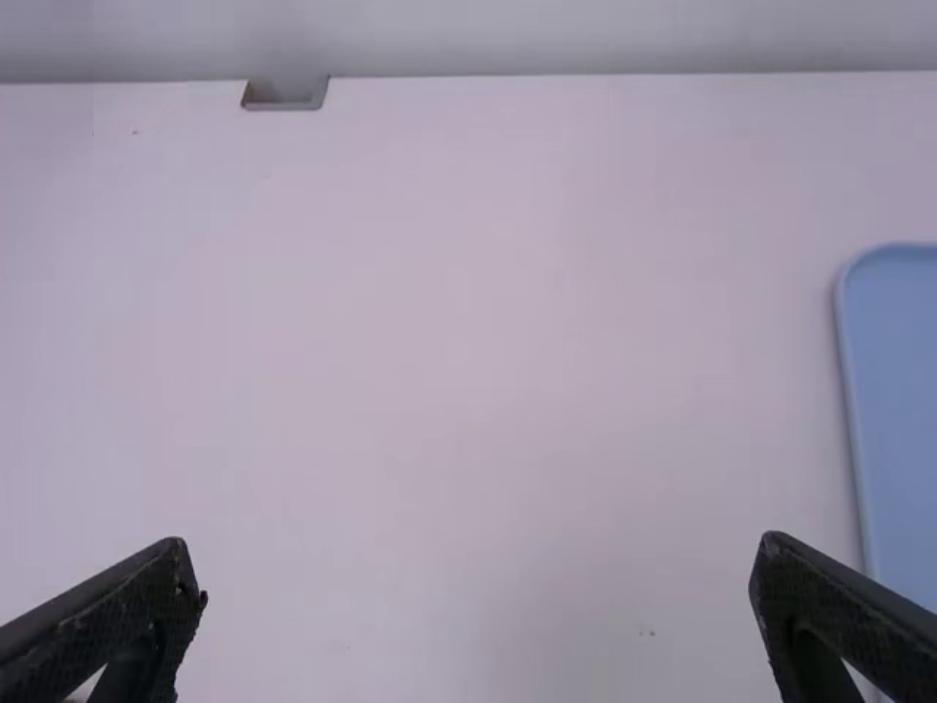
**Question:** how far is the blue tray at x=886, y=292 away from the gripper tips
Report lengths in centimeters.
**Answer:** 31.3 centimetres

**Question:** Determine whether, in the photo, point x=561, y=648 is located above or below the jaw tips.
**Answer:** below

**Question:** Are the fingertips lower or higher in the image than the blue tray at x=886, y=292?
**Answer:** lower

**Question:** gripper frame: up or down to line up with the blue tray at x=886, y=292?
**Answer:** down

